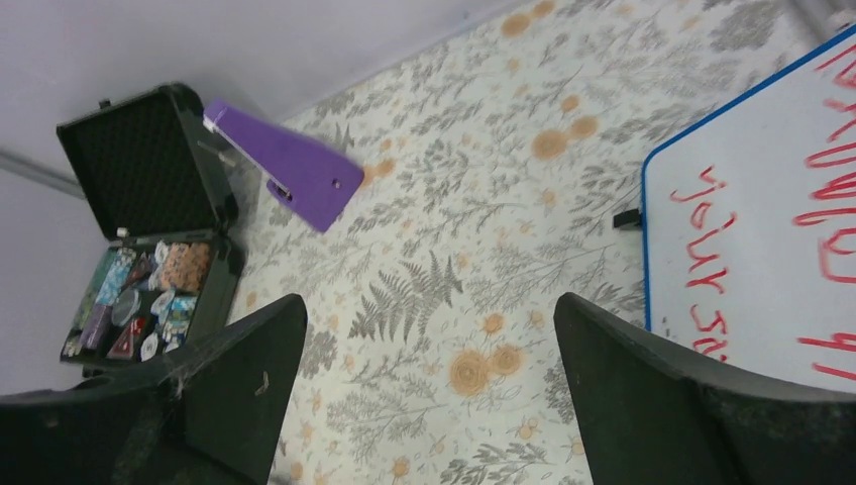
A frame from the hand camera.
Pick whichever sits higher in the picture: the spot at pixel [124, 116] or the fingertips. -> the spot at pixel [124, 116]
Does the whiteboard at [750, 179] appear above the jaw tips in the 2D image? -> yes
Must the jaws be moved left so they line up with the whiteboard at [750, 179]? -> no
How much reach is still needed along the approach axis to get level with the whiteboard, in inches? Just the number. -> 5.8
